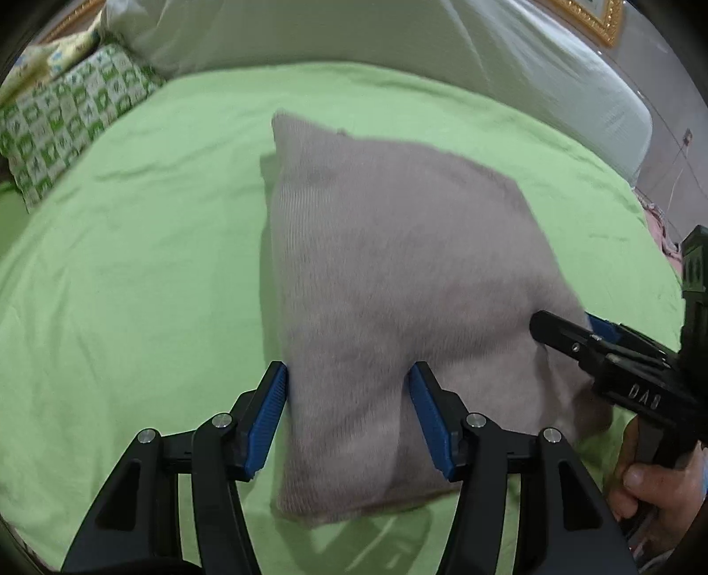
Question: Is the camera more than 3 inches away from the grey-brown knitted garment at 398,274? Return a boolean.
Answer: True

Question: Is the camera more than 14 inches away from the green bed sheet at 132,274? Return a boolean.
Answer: False

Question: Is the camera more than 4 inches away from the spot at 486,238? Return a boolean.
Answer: True

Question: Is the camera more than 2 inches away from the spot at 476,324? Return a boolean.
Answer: True

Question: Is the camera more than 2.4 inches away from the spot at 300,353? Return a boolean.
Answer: True

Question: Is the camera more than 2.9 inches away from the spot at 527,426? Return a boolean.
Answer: True

